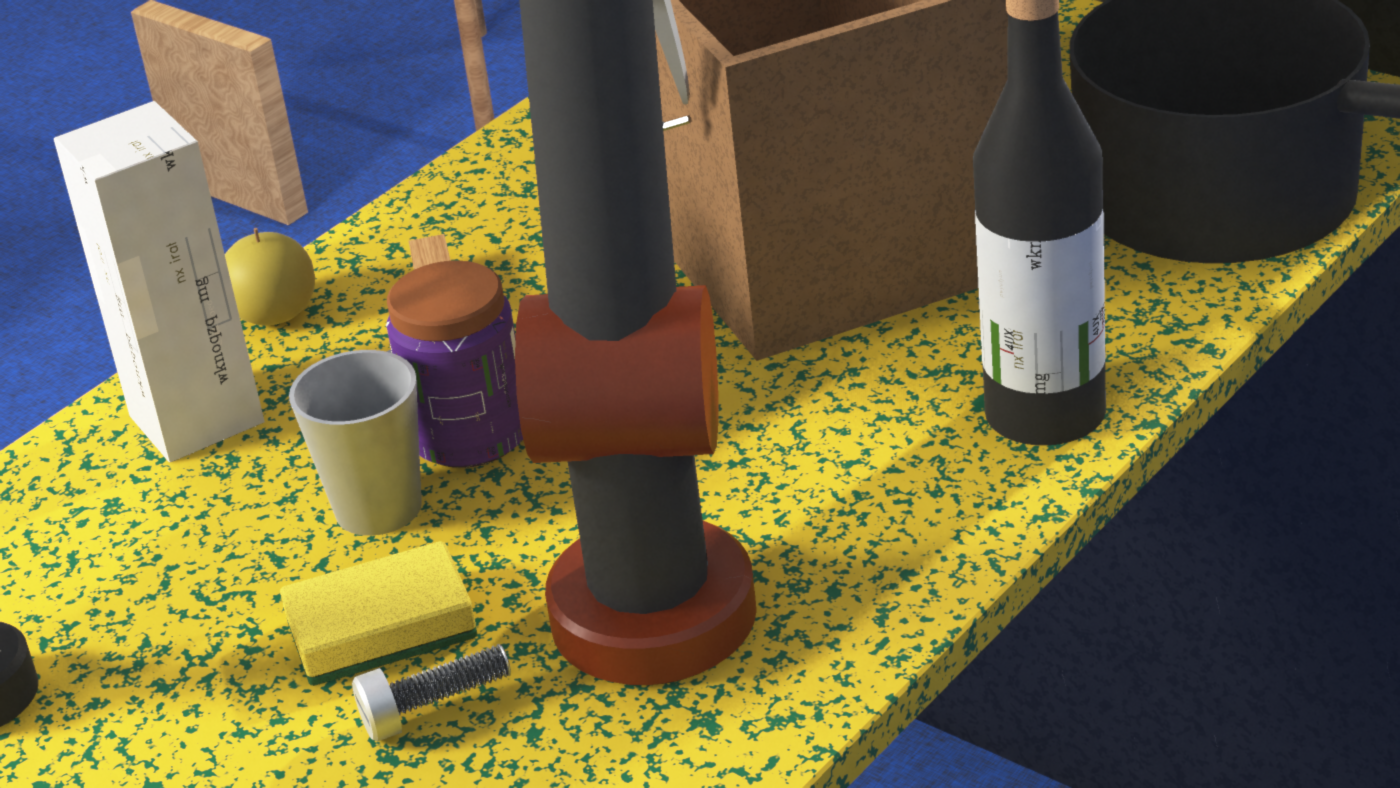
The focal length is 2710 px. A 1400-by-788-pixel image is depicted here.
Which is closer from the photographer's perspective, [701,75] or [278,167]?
[701,75]

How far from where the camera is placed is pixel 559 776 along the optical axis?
1480mm

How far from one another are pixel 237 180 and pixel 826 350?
207.5cm

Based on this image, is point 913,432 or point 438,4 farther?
point 438,4

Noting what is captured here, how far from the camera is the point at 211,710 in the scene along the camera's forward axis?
1.554m

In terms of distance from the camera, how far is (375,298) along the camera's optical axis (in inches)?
74.50

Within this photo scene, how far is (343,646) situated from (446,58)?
8.475ft

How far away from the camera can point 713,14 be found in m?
1.980

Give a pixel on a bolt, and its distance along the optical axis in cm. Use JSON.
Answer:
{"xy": [422, 689], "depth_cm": 151.2}

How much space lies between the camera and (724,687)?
1526 mm

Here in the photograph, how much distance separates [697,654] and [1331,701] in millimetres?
1031

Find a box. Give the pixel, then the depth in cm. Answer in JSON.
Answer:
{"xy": [161, 278], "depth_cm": 168.8}

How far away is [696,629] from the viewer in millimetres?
1518

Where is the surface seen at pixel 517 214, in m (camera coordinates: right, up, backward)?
(-0.132, 0.130, -1.965)

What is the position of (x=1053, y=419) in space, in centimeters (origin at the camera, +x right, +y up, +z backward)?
(21.8, -1.6, -166.7)

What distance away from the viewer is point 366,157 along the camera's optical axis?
12.565 feet

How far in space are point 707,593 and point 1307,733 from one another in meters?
1.052

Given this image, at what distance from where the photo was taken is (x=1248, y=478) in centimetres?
230.6
